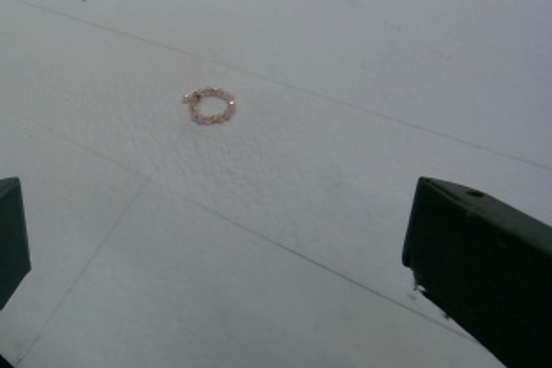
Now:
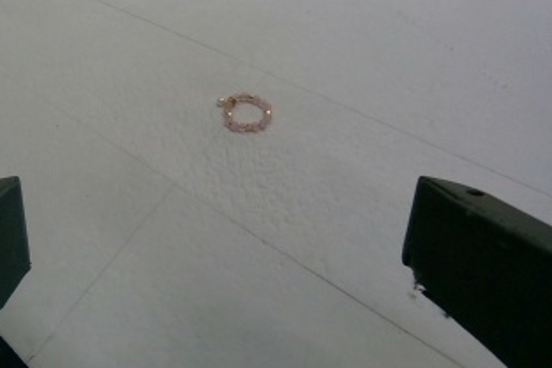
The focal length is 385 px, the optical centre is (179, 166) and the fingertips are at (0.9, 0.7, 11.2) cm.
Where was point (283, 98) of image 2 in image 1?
[245, 89]
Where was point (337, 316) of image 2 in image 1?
[312, 286]
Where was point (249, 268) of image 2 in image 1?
[224, 251]
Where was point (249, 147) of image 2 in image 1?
[216, 137]
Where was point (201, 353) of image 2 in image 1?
[185, 336]
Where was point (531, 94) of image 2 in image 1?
[475, 62]
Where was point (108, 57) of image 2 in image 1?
[76, 66]
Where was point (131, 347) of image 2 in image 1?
[116, 339]
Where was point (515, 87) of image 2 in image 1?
[460, 57]
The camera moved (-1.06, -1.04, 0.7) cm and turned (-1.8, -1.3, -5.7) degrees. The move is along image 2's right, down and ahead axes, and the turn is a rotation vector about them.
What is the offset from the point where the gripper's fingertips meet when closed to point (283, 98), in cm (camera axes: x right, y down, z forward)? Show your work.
In image 1: (245, 89)
Lens distortion: small
Without the rotation = (245, 89) rotated by (1.8, 1.3, 5.7) degrees = (263, 83)
Parallax in x = 263 − 283 = -20 px
Pixels from centre = 263 − 179 = 84 px
Depth = (focal length × move right − pixels from centre × move ahead) ÷ parallax = (385 × (-1.06) − 84 × 0.7) ÷ (-20) = (-408.1 − 58.8) ÷ (-20) = -466.9 ÷ (-20) = 23.3 cm
Right of the camera = (x − centre x) × depth ÷ focal length = (283 − 179) × 23.3 ÷ 385 = 6.3 cm
Down from the camera = (y − centre y) × depth ÷ focal length = (98 − 166) × 23.3 ÷ 385 = -4.1 cm
From the fingertips = (right, down, depth) − fingertips = (6.3, -4.1, 23.3) − (0.9, 0.7, 11.2) = (5.4, -4.8, 12.1) cm
Between the fingers? no
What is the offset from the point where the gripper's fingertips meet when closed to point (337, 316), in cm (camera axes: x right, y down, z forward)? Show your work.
In image 1: (312, 286)
Lens distortion: small
Without the rotation = (312, 286) rotated by (1.8, 1.3, 5.7) degrees = (308, 287)
Parallax in x = 308 − 337 = -29 px
Pixels from centre = 308 − 179 = 129 px
Depth = (focal length × move right − pixels from centre × move ahead) ÷ parallax = (385 × (-1.06) − 129 × 0.7) ÷ (-29) = (-408.1 − 90.3) ÷ (-29) = -498.4 ÷ (-29) = 17.2 cm
Right of the camera = (x − centre x) × depth ÷ focal length = (337 − 179) × 17.2 ÷ 385 = 7.1 cm
Down from the camera = (y − centre y) × depth ÷ focal length = (316 − 166) × 17.2 ÷ 385 = 6.7 cm
From the fingertips = (right, down, depth) − fingertips = (7.1, 6.7, 17.2) − (0.9, 0.7, 11.2) = (6.2, 6.0, 6.0) cm
Between the fingers? no
